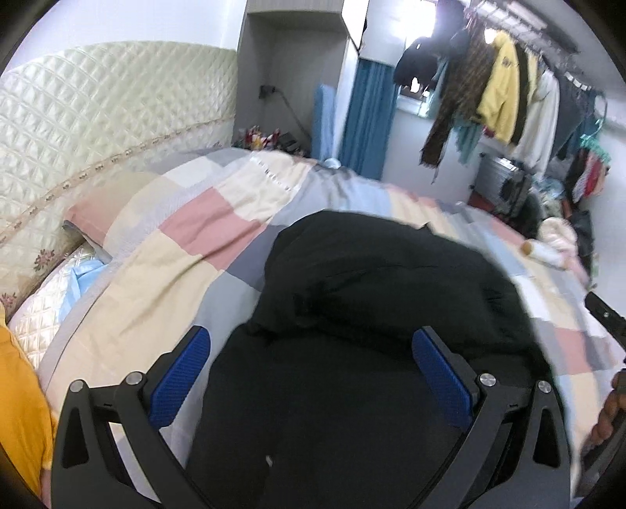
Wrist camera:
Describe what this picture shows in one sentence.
A black gripper with blue pads is held over a black garment lying on a bed with pastel patchwork bedding, with clothes hanging on a rack in the background.

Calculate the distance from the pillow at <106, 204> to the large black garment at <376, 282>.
55.0 centimetres.

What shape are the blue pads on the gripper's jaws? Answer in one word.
Rectangular

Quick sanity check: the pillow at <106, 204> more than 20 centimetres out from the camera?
Yes.

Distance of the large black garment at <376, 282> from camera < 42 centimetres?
Yes.

